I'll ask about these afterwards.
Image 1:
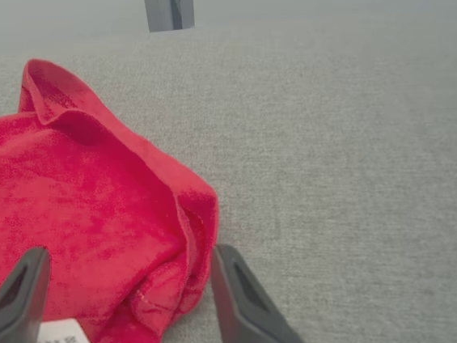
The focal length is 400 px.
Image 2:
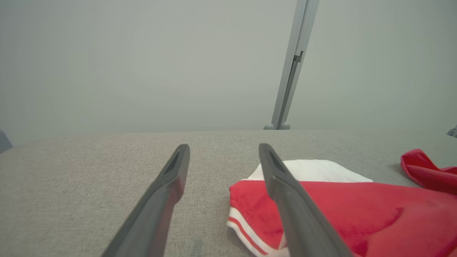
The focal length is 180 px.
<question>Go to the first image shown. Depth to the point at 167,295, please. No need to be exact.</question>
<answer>5 inches.</answer>
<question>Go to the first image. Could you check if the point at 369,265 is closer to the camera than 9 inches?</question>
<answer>Yes.</answer>
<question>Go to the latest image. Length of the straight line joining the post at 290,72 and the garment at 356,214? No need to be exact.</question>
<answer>22 inches.</answer>
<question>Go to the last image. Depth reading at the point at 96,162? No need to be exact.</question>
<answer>10 inches.</answer>
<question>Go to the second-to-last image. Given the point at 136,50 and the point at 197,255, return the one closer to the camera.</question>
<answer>The point at 197,255.</answer>
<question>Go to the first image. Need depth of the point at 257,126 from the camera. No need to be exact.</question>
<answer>8 inches.</answer>
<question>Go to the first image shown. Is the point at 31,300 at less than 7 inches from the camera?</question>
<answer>Yes.</answer>
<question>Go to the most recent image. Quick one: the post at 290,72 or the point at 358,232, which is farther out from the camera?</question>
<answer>The post at 290,72.</answer>
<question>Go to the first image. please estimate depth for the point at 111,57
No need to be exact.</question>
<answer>11 inches.</answer>
